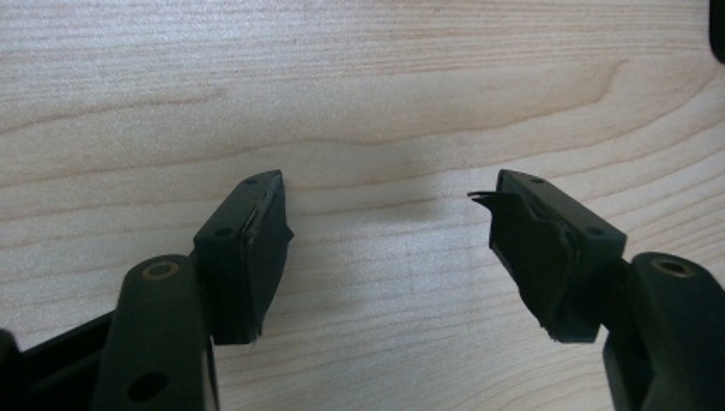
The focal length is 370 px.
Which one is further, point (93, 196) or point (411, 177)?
point (411, 177)

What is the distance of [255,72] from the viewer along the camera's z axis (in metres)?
0.099

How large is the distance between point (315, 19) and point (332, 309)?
83 mm

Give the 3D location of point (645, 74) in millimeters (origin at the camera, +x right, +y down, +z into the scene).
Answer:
(105, -48, 135)

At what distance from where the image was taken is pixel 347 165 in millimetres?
108

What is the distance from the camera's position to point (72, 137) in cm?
8.9

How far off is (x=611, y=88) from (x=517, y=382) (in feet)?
0.366

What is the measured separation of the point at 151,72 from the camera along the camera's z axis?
0.302 ft

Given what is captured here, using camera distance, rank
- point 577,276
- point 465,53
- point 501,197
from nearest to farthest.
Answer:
point 577,276 → point 501,197 → point 465,53

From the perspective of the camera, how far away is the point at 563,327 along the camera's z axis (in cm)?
7.7

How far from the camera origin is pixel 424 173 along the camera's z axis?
0.378 feet

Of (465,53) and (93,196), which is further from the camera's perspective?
(465,53)

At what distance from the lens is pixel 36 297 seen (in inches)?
3.56

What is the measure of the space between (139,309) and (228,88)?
0.061 metres

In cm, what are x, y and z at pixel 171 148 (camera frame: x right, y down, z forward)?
(-4.9, -1.5, 9.5)

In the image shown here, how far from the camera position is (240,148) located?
0.100 meters

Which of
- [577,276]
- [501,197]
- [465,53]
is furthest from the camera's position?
[465,53]

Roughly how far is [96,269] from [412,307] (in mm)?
89

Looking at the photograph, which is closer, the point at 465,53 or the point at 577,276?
the point at 577,276

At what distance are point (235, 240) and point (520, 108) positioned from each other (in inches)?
3.97

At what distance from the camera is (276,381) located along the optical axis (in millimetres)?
109

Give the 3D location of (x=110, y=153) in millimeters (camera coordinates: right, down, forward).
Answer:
(-62, -13, 91)
